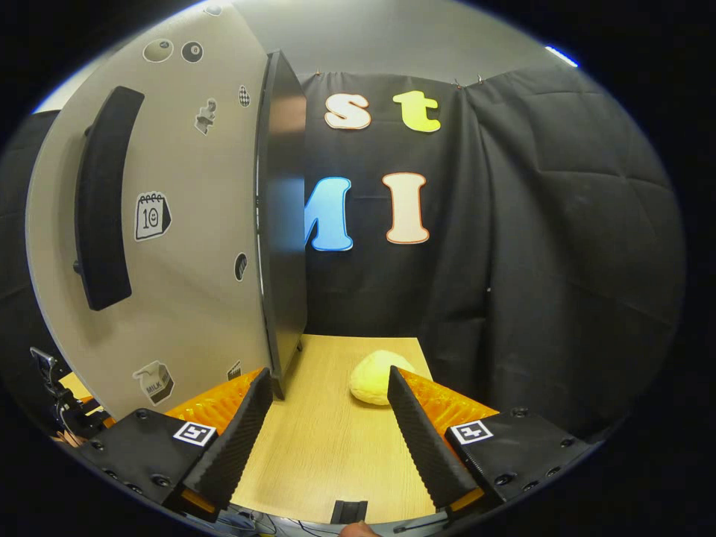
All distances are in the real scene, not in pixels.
Straight-line distance, point (362, 168) to point (488, 335)?
Looks like 83.5 centimeters.
distance camera point (247, 251)
The camera is 33.1 centimeters from point (247, 251).
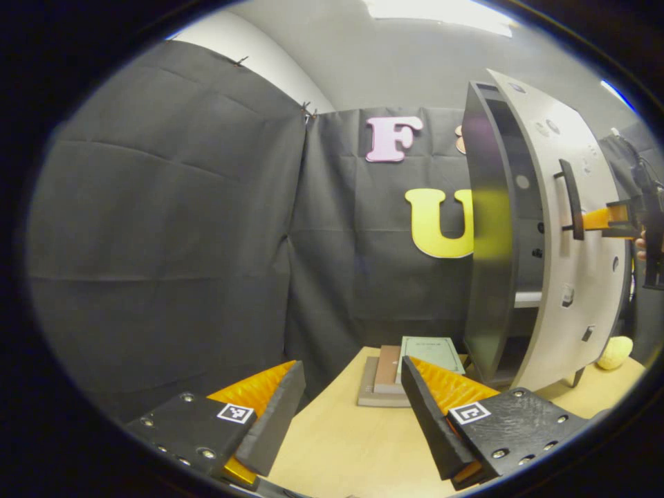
Straight-line distance, point (328, 277) to point (222, 368)?
Looks like 65.2 centimeters.
distance camera point (257, 250)
The camera is 88.2 centimeters from point (257, 250).
